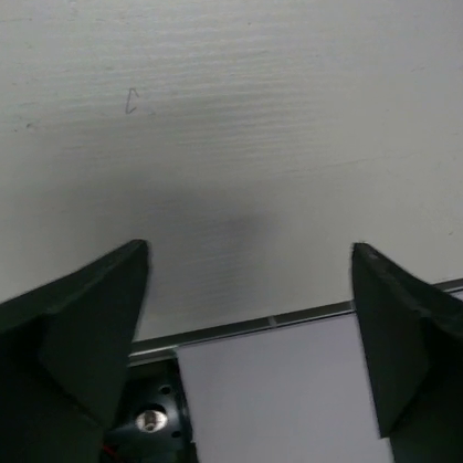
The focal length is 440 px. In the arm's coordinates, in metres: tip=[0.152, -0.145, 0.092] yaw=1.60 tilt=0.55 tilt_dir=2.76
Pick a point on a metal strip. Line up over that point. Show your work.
Metal strip: at (155, 349)
Where the gripper would land: (215, 175)
Error right in the image: about -0.040 m
Error up in the image: about -0.109 m
Image right, in the arm's axes = (cos(yaw), sin(yaw)) = (cos(1.60), sin(1.60)) = (-0.029, 1.000)
Image up, in the arm's axes = (-sin(yaw), cos(yaw)) = (-1.000, -0.029)
Move = error right * image right + error up * image up = -0.040 * (-0.029, 1.000) + (-0.109) * (-1.000, -0.029) = (0.110, -0.037) m
Target = tip + move = (0.152, -0.145) + (0.110, -0.037) = (0.262, -0.182) m
Length of the move = sqrt(0.110^2 + (-0.037)^2) = 0.116 m
Lined up before moving (within 0.02 m)? 0.116 >= 0.02, so no
